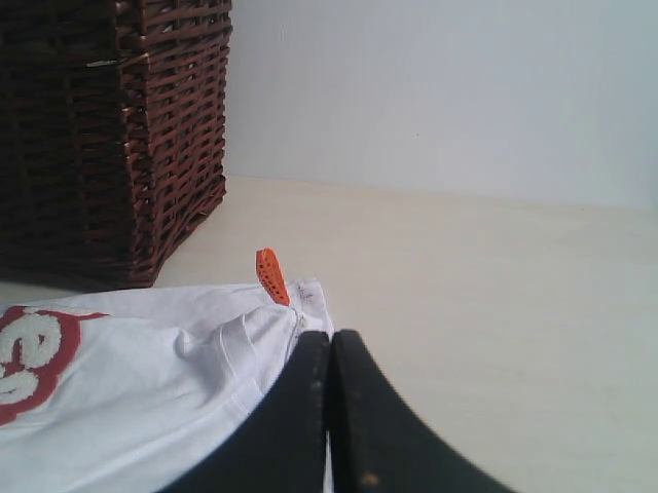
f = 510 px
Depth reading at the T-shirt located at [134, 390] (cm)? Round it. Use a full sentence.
From where the picture was taken, the T-shirt located at [134, 390] is about 35 centimetres away.
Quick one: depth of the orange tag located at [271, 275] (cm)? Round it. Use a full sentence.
The range from the camera to the orange tag located at [271, 275] is 39 centimetres.
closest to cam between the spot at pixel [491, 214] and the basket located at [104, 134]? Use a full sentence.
Between the basket located at [104, 134] and the spot at pixel [491, 214], the nearer to the camera turns out to be the basket located at [104, 134].
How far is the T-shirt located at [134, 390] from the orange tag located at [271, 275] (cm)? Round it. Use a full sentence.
The distance separating the T-shirt located at [134, 390] and the orange tag located at [271, 275] is roughly 12 centimetres.
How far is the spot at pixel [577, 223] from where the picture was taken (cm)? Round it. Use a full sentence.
The distance between the lens and the spot at pixel [577, 223] is 65 centimetres.
